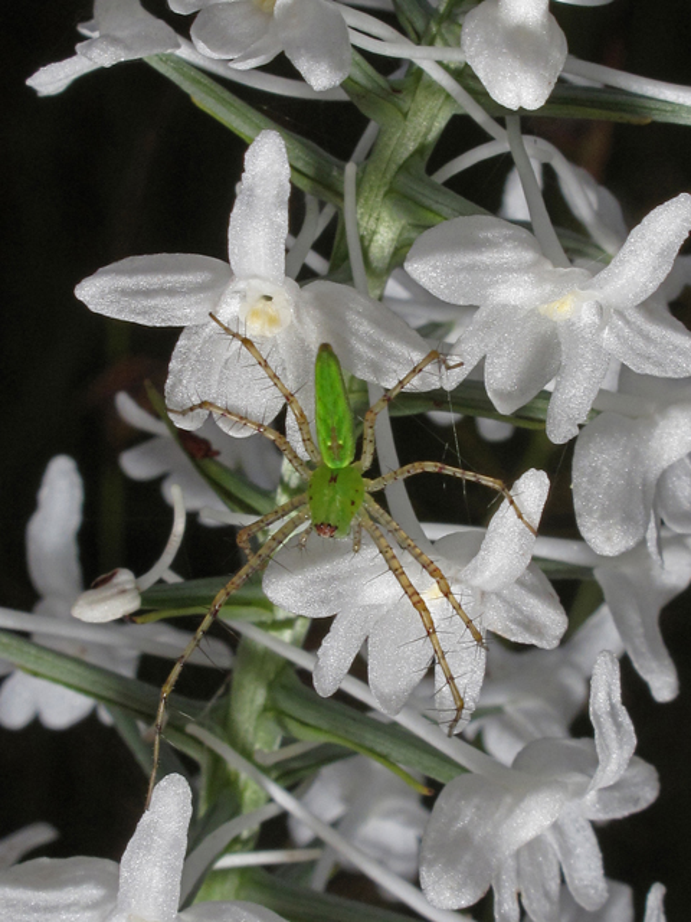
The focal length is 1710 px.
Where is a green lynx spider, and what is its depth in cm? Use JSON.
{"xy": [334, 504], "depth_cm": 7.7}
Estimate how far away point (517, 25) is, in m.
0.06
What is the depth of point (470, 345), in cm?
6.6
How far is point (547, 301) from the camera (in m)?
0.07
